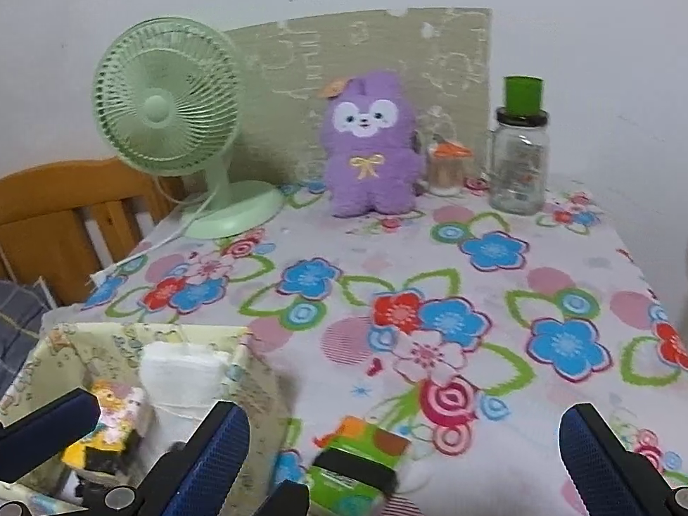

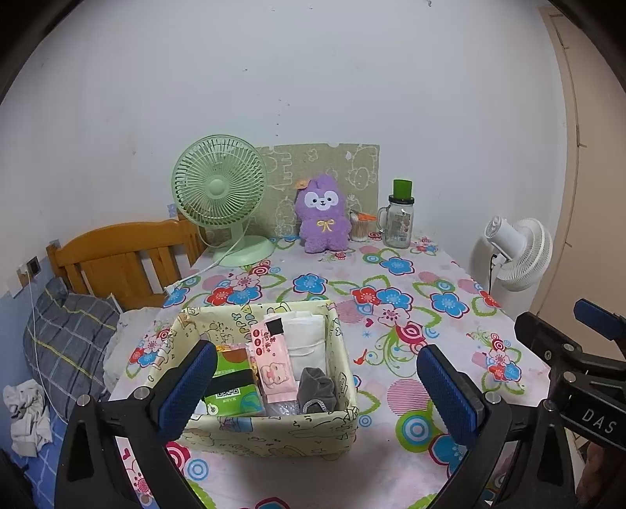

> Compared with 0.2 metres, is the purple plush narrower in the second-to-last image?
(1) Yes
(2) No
(1) Yes
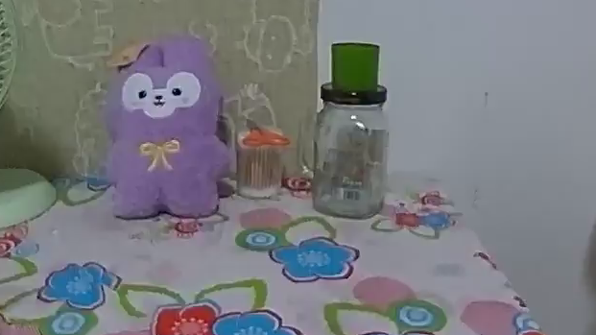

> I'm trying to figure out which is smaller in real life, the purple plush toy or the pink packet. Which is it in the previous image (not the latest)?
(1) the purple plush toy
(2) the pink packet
(2) the pink packet
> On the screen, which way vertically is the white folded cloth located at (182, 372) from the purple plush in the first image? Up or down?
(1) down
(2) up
(1) down
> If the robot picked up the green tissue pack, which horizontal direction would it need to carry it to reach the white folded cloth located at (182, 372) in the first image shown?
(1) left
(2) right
(1) left
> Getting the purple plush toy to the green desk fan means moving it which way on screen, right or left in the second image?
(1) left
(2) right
(1) left
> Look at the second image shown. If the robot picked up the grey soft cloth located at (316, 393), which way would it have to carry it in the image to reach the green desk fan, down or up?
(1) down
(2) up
(2) up
